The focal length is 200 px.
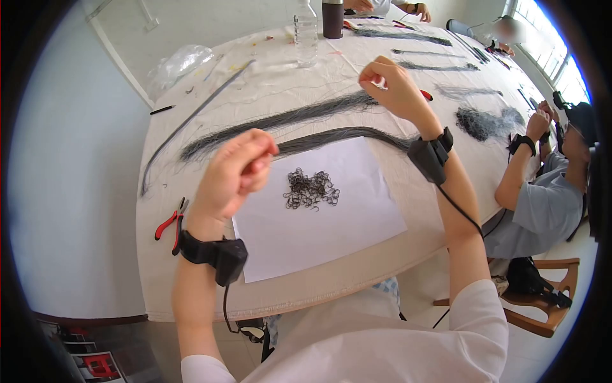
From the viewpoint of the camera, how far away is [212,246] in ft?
0.67

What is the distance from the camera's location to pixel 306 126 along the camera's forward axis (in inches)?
15.98

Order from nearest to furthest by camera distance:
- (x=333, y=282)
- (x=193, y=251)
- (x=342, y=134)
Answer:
(x=193, y=251)
(x=333, y=282)
(x=342, y=134)

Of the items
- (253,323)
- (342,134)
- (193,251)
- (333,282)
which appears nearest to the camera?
(193,251)

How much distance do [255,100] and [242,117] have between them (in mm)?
64

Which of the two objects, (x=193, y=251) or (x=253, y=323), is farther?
(x=253, y=323)

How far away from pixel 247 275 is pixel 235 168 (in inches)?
7.80

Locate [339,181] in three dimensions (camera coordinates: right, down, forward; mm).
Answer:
(62, -19, 354)

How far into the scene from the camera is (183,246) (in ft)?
0.66

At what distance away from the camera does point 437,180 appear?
23.2cm

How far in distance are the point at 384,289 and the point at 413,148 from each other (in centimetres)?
40.0

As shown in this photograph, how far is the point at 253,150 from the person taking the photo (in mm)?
200

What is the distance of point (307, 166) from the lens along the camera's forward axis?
36.9 cm

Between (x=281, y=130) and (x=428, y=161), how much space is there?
297mm

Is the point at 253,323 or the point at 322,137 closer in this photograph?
the point at 322,137

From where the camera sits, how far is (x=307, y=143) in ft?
1.27

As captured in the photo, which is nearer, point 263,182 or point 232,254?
point 232,254

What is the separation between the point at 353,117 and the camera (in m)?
0.40

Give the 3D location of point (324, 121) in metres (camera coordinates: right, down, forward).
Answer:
(0.042, -0.156, 0.408)

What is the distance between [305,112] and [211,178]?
0.30 metres

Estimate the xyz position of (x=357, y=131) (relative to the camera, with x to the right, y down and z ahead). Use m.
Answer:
(0.109, -0.130, 0.390)

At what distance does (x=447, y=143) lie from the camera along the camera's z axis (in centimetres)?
22.5

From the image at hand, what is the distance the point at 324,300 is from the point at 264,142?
25.4 centimetres
